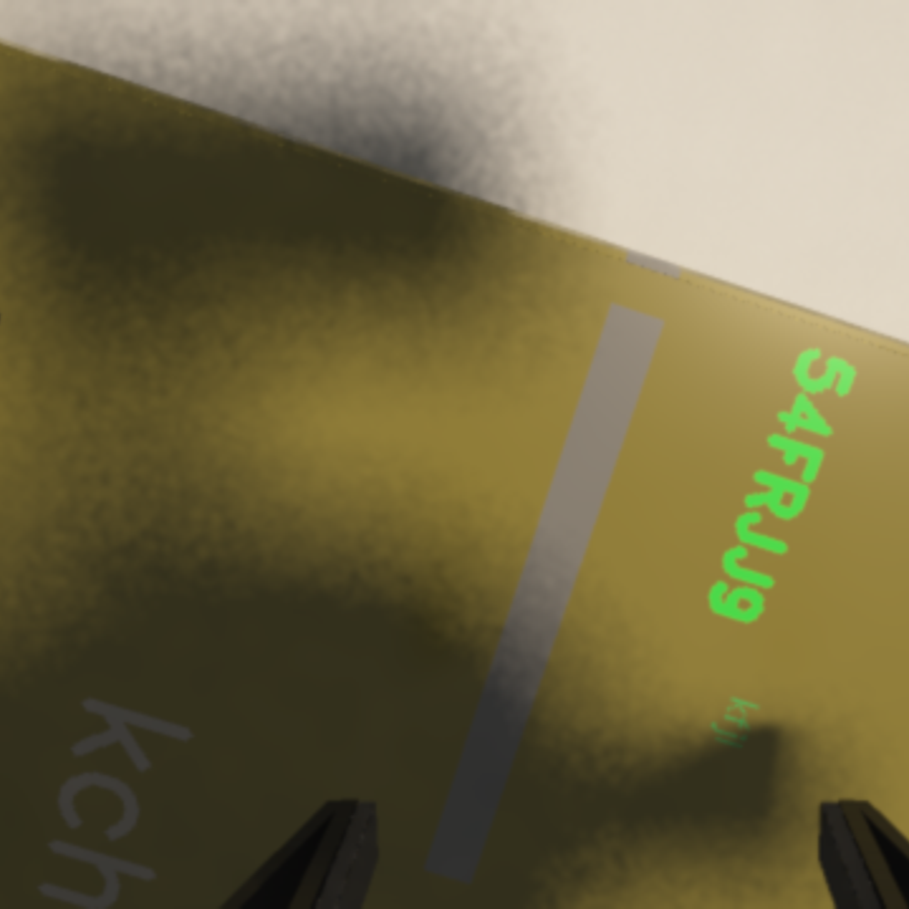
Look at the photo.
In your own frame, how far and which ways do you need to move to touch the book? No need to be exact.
Left: 1 inch / up: 1 inch / forward: 1 inch.
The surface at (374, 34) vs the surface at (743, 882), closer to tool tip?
The surface at (743, 882).
